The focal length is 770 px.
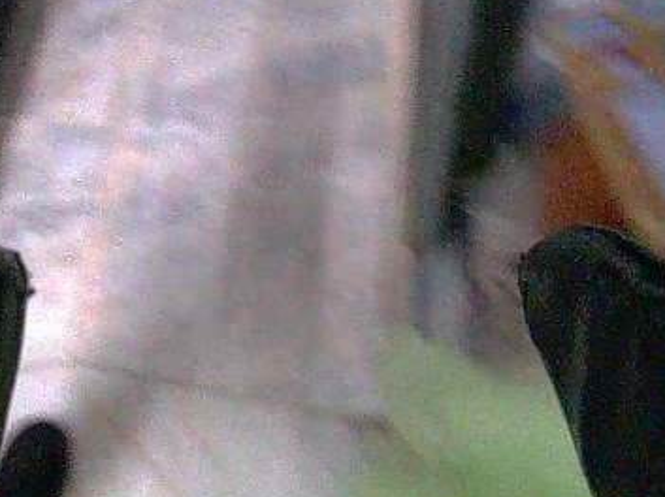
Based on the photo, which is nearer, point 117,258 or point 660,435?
point 660,435

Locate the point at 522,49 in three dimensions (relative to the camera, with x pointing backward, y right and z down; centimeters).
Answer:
(-44.5, 10.7, -11.3)

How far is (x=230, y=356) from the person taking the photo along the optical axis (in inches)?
26.90

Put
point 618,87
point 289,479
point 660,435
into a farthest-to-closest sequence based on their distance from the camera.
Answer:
point 289,479
point 618,87
point 660,435

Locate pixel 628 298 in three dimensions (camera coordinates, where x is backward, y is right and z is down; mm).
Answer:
(-85, 30, 5)

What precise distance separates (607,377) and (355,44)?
30.10 inches

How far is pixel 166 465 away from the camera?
0.643 meters

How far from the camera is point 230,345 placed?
0.688 meters

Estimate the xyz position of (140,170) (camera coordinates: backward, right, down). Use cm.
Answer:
(-76.7, -19.8, -8.1)

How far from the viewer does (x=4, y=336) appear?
88 millimetres

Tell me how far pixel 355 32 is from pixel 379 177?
18.1cm

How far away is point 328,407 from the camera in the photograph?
26.06 inches

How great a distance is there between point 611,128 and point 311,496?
0.420 metres

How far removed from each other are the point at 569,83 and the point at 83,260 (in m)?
0.521

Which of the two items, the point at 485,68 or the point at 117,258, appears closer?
the point at 485,68

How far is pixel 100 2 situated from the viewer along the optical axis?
849 millimetres

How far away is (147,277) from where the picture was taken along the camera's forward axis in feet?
2.355

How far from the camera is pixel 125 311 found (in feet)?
2.309

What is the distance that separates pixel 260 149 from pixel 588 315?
0.695 m

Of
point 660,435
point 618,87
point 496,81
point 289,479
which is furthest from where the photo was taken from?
point 289,479

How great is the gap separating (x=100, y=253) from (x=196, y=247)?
96mm

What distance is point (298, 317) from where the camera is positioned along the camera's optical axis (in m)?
0.697

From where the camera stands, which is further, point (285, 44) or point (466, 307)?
point (285, 44)
